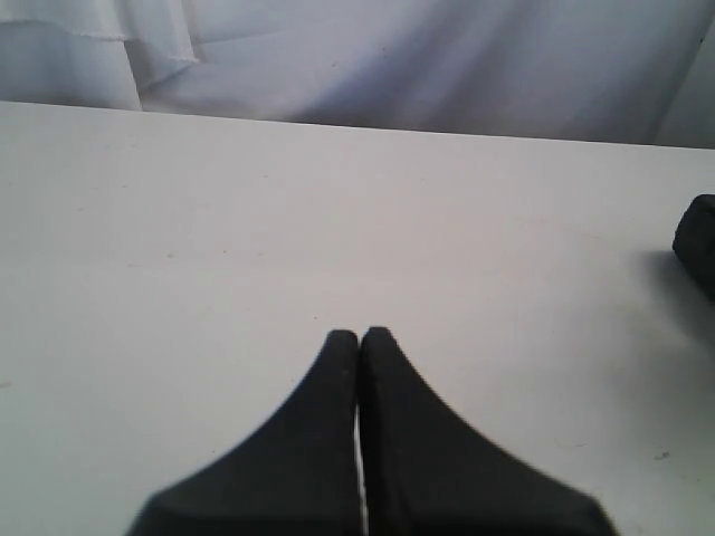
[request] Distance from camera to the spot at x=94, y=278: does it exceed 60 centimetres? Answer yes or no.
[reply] no
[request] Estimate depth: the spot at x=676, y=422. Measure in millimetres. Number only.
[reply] 331
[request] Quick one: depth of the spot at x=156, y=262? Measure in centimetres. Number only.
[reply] 43.5
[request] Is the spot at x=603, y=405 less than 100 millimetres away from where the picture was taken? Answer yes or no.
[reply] no
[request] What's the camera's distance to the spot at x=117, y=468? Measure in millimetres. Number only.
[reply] 289
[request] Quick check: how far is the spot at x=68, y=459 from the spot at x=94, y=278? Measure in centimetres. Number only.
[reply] 15.8
